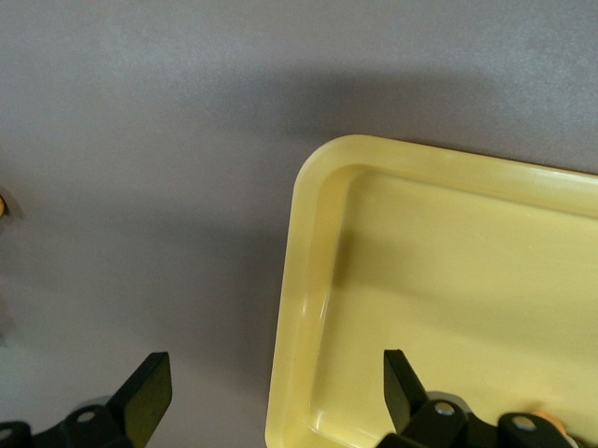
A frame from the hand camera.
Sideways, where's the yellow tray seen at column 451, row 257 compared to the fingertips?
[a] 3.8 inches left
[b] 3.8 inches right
[b] 3.8 inches right
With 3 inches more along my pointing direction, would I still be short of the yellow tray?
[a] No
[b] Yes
[a] No
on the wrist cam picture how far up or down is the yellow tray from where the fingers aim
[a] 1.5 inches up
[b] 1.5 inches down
[a] 1.5 inches up
